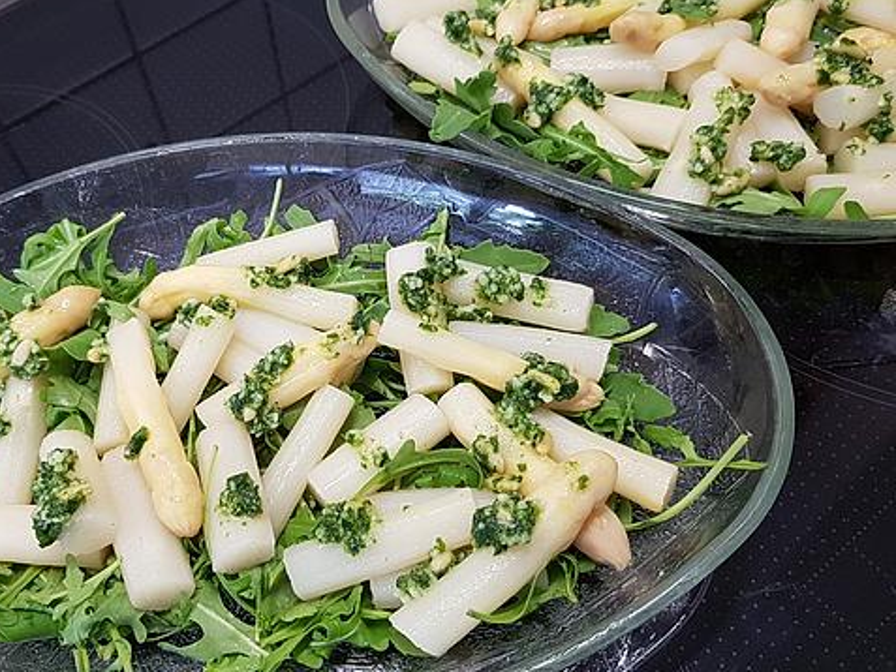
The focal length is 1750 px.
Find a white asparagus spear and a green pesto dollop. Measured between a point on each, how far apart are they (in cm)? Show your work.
White asparagus spear: at (508, 565), depth ≈ 50.7 cm
Green pesto dollop: at (260, 391), depth ≈ 55.6 cm
Gap across the image ≈ 8.8 cm
Depth gap = 55.6 − 50.7 = 4.9 cm
Distance = √(gap across the image² + depth gap²) = √(8.8² + 4.9²) = 10.1 cm
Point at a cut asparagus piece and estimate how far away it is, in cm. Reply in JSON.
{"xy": [145, 541], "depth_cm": 53.3}
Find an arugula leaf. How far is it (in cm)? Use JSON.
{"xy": [427, 470], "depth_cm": 55.0}
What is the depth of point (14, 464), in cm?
56.2
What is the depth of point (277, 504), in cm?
54.4
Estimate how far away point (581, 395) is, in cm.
55.4
